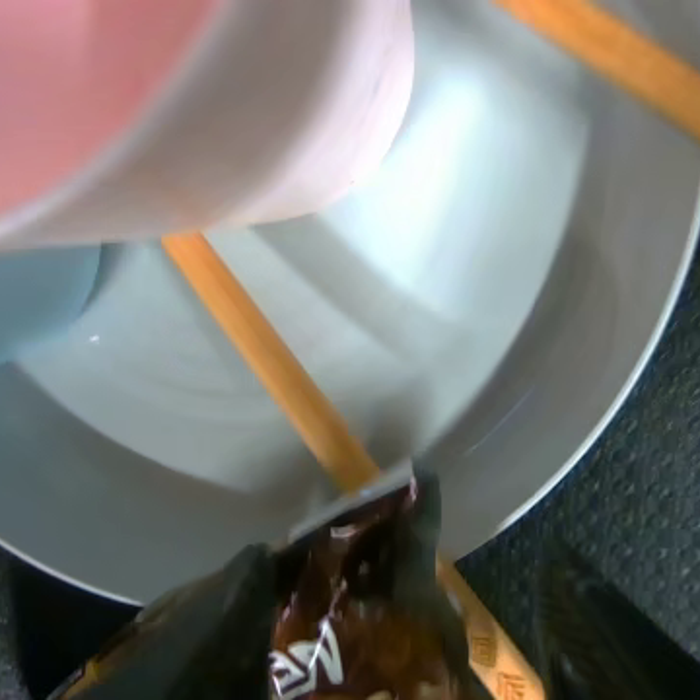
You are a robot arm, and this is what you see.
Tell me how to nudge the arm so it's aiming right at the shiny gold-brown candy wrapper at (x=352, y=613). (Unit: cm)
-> left: 0.8 cm; down: 0.7 cm
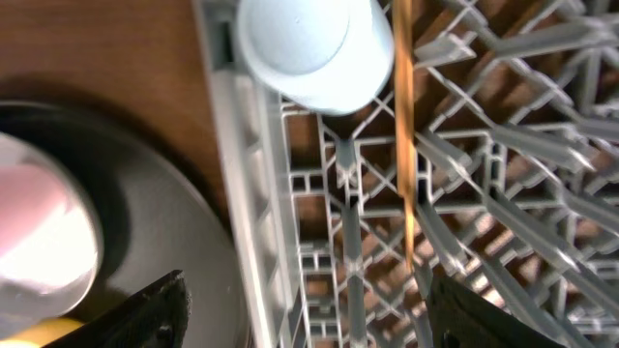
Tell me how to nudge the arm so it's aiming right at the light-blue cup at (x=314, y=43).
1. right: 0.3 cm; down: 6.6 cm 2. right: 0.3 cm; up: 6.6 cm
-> 2.
